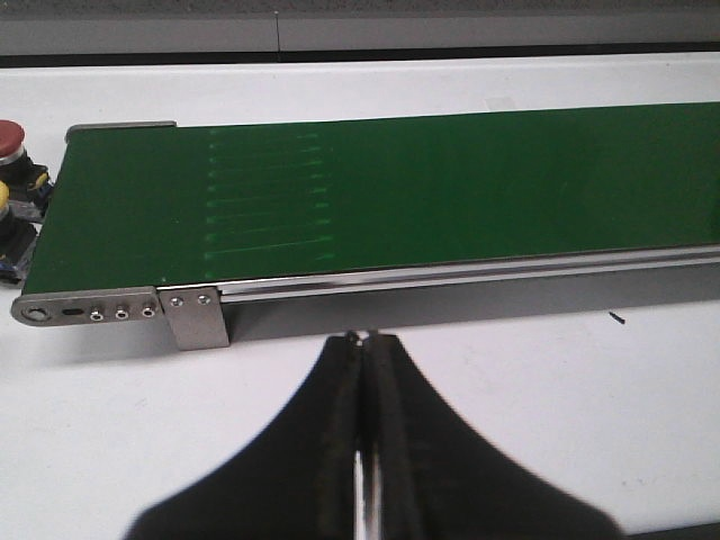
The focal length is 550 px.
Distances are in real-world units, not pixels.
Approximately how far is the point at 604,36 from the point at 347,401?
683mm

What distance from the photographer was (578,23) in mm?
626

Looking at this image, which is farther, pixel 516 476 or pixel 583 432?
pixel 583 432

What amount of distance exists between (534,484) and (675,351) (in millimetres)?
401

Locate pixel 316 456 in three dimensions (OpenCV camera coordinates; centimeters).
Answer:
(-0.6, 2.6, 6.9)

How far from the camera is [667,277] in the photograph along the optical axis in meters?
0.445

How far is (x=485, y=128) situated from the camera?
1.448 ft

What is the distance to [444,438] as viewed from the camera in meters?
0.072

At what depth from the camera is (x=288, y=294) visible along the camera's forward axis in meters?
0.347

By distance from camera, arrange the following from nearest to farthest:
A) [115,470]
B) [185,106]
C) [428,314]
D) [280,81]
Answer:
1. [115,470]
2. [428,314]
3. [185,106]
4. [280,81]

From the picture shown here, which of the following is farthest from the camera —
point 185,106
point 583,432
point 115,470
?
point 185,106

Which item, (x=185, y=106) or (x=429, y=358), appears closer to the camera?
(x=429, y=358)

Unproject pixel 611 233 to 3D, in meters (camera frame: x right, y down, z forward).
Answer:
(0.168, -0.009, 0.374)

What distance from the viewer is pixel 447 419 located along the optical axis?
78mm

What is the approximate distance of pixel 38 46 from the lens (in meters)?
0.568

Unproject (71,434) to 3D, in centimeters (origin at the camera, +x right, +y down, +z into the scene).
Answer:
(-17.6, 11.4, 34.0)

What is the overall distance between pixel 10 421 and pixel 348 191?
256 millimetres

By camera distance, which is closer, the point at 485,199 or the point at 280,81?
the point at 485,199

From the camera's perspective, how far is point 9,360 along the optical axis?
0.369 meters

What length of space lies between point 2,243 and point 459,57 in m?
0.487

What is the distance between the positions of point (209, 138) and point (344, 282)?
0.532ft

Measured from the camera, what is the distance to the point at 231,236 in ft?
1.169

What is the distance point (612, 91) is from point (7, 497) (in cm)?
63.7
